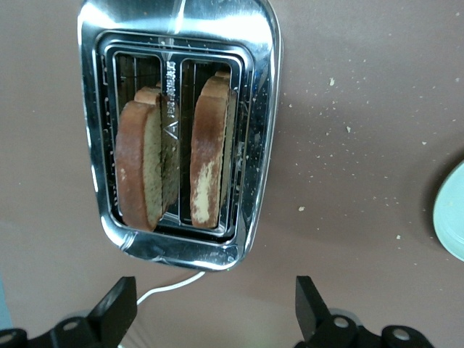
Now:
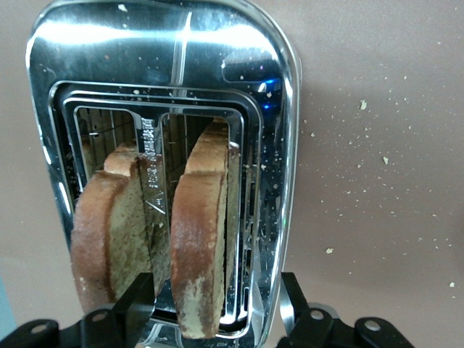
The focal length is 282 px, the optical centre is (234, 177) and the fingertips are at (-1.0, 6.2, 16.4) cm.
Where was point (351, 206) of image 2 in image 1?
[321, 169]
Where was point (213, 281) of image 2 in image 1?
[219, 166]
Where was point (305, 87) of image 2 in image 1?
[285, 65]
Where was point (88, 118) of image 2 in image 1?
[119, 66]
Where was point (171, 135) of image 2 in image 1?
[185, 79]
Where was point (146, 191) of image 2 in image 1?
[165, 121]
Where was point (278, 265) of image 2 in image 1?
[261, 182]
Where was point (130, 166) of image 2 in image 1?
[155, 97]
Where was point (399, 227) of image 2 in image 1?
[358, 187]
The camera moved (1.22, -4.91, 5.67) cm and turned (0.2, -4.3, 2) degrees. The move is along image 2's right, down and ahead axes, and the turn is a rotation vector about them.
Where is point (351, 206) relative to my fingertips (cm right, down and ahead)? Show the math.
Same point in image 1: (321, 169)
Lens distortion: small
Corrected for the turn = (321, 169) rotated by (-0.2, 4.3, -2) degrees = (344, 166)
Shift in y = 166 - 206 = -40 px
Pixels from centre = 166 - 177 = -11 px
Depth = (focal length · move down - pixels from centre · move ahead) / shift = (282 · (-4.91) - (-11) · 5.67) / (-40) = (-1384.62 - (-62.37)) / (-40) = -1322.25 / (-40) = 33.1 cm
Right of the camera = (x - centre x) · depth / focal length = (351 - 234) · 33.1 / 282 = 13.7 cm
Down from the camera = (y - centre y) · depth / focal length = (206 - 177) · 33.1 / 282 = 3.4 cm
Offset = (right, down, depth) - fingertips = (13.7, 3.4, 33.1) - (-1.0, 6.2, 16.4) = (14.7, -2.8, 16.7) cm
Between the fingers? no
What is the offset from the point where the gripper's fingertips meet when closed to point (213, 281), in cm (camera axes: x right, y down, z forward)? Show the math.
Same point in image 1: (219, 166)
Lens distortion: small
Corrected for the turn = (219, 166) rotated by (-0.2, 4.3, -2) degrees = (240, 167)
Shift in y = 167 - 281 = -114 px
Pixels from centre = 167 - 177 = -10 px
Depth = (focal length · move down - pixels from centre · move ahead) / shift = (282 · (-4.91) - (-10) · 5.67) / (-114) = (-1384.62 - (-56.7)) / (-114) = -1327.92 / (-114) = 11.6 cm
Right of the camera = (x - centre x) · depth / focal length = (213 - 234) · 11.6 / 282 = -0.9 cm
Down from the camera = (y - centre y) · depth / focal length = (281 - 177) · 11.6 / 282 = 4.3 cm
Offset = (right, down, depth) - fingertips = (-0.9, 4.3, 11.6) - (-1.0, 6.2, 16.4) = (0.1, -1.9, -4.8) cm
Between the fingers? no
